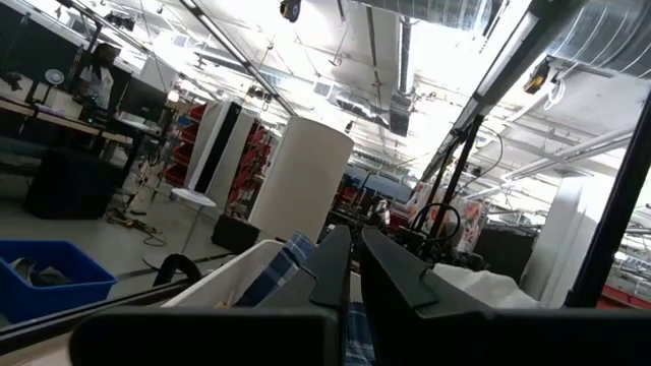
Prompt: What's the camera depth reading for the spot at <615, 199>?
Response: 69.3 cm

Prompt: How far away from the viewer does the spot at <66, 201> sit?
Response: 291.4 cm

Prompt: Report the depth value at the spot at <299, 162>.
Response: 65.5 cm

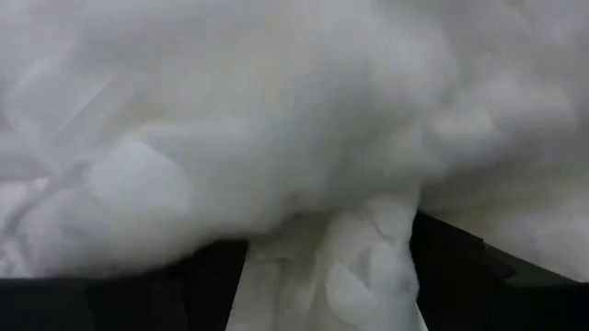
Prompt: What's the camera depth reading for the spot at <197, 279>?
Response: 6.3 cm

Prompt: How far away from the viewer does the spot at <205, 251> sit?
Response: 6.9 cm

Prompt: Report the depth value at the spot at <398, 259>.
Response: 7.9 cm

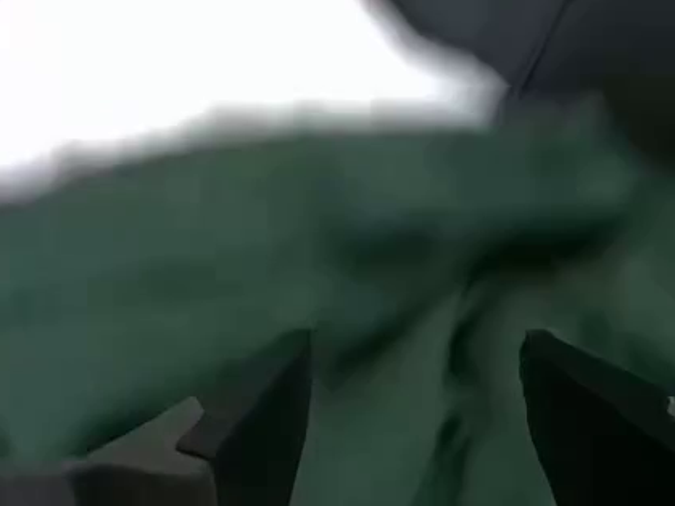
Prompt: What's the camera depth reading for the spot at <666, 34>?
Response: 24.7 cm

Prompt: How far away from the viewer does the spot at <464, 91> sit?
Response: 25.7 cm

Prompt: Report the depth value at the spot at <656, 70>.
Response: 24.9 cm

